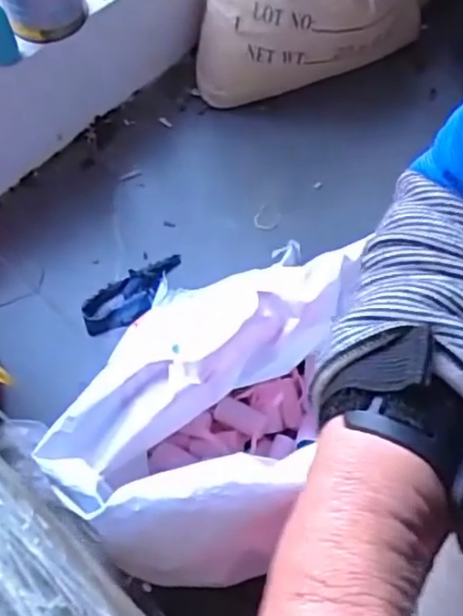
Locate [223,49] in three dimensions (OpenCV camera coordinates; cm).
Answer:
(-1.4, -44.3, 110.8)

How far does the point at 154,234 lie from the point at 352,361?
35.03 inches

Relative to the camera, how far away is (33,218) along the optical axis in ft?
3.62

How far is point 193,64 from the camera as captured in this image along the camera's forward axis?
1245 millimetres

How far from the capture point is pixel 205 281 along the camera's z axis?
41.48 inches

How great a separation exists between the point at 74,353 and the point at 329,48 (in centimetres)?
64.0

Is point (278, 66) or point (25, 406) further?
point (278, 66)

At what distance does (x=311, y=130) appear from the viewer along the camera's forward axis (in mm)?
1176

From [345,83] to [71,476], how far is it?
91.0 cm

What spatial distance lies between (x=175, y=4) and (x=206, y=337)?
2.059ft

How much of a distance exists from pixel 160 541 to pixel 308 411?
0.28 meters

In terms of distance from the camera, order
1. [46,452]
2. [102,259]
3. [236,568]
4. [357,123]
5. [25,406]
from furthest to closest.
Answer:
1. [357,123]
2. [102,259]
3. [25,406]
4. [236,568]
5. [46,452]

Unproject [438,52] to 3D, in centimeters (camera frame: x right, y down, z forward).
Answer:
(40.2, -49.7, 127.3)

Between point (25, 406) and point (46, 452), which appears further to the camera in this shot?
point (25, 406)

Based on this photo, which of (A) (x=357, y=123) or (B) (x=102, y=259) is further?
(A) (x=357, y=123)

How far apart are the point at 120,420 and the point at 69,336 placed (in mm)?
379

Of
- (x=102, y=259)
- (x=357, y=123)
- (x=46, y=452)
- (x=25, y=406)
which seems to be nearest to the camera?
(x=46, y=452)

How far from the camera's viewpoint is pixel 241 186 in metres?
1.13

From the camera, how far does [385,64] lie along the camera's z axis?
125.8 centimetres

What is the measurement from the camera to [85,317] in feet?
3.29

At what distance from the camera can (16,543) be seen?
0.23 m

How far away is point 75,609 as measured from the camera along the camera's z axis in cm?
22.0

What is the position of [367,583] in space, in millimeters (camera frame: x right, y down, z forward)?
(36, 72, 176)
